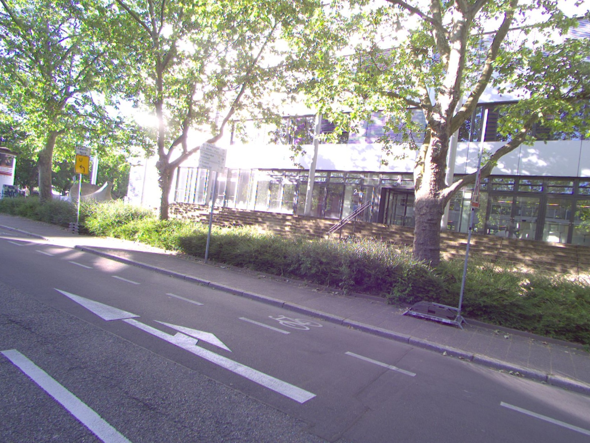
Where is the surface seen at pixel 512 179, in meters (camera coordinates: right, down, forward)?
(13.53, -2.48, 21.96)

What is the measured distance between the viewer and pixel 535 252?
42.9 ft

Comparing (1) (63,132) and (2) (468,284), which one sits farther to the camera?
(1) (63,132)

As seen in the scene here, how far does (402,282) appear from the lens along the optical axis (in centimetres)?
813

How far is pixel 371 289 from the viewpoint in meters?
8.77

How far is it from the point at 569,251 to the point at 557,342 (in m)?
8.71

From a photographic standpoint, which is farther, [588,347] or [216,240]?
[216,240]

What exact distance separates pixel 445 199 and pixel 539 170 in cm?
1256

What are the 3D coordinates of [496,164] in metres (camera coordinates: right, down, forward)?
(4.82, -1.32, 8.50)

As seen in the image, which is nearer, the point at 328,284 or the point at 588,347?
the point at 588,347

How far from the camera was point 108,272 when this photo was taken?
8.76 meters

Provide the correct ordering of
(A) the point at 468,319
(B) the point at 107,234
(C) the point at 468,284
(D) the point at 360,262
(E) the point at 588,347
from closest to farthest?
(E) the point at 588,347, (A) the point at 468,319, (C) the point at 468,284, (D) the point at 360,262, (B) the point at 107,234

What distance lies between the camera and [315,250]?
9668 millimetres

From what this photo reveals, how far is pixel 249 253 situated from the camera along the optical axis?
1097 centimetres

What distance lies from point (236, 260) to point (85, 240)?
6.73 m

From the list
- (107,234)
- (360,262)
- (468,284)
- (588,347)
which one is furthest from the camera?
(107,234)

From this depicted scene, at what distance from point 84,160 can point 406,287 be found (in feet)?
47.0

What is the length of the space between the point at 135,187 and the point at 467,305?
3574 cm

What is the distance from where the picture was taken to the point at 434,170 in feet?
27.8

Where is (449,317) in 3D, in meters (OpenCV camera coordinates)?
(3.02, 1.80, 6.91)

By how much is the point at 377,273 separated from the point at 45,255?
344 inches

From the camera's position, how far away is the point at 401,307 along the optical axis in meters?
7.95

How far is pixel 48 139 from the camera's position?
65.2 ft
